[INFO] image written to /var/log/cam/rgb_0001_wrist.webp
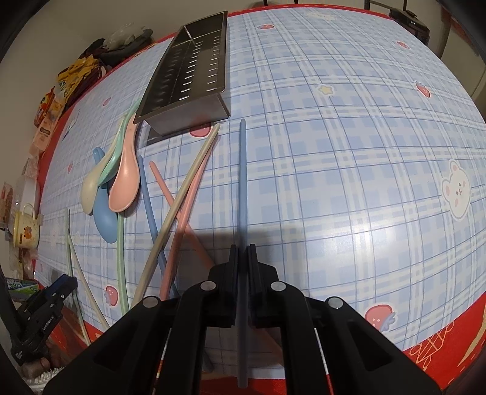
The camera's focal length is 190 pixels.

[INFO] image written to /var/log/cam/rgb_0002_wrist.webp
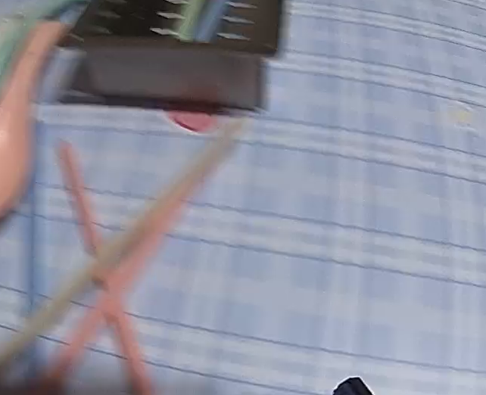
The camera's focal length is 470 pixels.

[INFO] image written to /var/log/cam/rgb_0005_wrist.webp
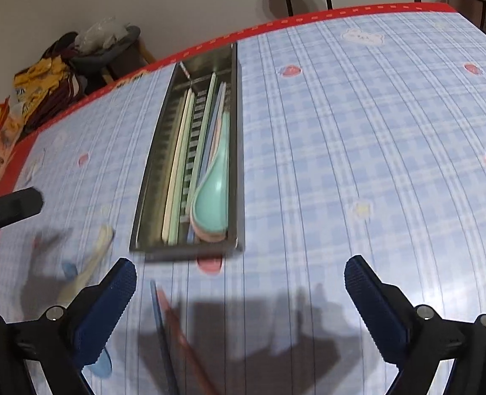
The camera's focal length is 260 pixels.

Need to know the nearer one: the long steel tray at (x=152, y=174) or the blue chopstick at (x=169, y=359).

the blue chopstick

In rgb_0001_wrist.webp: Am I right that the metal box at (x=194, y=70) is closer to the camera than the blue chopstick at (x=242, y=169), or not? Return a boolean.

false

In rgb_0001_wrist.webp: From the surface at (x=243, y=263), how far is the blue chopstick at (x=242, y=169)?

3 inches

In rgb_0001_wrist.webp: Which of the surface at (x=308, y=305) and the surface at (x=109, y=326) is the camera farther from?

the surface at (x=109, y=326)

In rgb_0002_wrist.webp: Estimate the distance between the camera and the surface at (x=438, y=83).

9 inches

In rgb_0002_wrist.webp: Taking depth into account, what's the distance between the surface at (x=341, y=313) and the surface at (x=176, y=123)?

4 inches

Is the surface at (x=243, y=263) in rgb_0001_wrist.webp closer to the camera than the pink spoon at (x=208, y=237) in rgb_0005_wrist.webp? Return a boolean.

true

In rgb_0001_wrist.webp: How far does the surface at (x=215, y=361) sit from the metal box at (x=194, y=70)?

14 inches

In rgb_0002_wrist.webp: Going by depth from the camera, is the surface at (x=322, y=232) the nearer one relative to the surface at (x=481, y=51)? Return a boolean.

true

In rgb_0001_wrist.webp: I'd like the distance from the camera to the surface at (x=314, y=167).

5 inches

